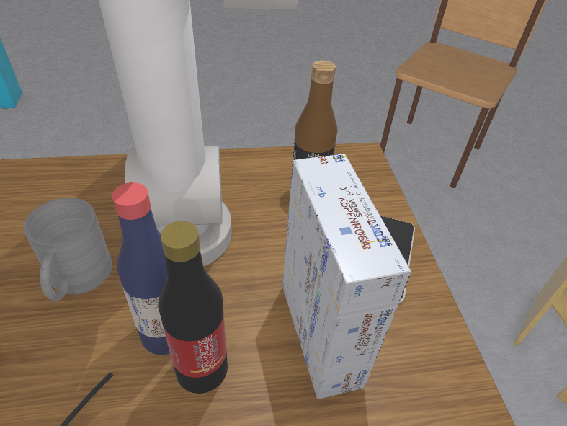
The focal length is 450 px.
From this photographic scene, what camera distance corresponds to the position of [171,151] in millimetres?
502

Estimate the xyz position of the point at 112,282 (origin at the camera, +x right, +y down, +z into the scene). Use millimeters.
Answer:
(-229, 92, 605)

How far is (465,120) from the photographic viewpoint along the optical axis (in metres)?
2.570

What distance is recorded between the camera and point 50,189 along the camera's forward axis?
2.381ft

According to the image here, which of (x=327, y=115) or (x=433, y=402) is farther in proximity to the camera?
(x=327, y=115)

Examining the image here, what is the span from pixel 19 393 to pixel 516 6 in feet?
7.182

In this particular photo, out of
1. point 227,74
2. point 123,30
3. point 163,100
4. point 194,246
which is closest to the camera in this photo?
point 194,246

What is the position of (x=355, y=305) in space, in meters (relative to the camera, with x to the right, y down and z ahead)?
(0.061, 0.078, 0.382)

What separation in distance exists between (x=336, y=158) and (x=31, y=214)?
37.7 centimetres

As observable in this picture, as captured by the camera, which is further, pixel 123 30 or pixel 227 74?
pixel 227 74

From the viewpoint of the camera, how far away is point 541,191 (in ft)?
7.085

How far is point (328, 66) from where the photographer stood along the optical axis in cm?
57.7

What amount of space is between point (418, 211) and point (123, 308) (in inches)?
65.15

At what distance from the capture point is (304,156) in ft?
2.127

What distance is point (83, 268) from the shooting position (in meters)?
0.564

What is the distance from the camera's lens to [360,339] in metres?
0.429

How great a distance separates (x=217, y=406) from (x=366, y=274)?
25.3 cm
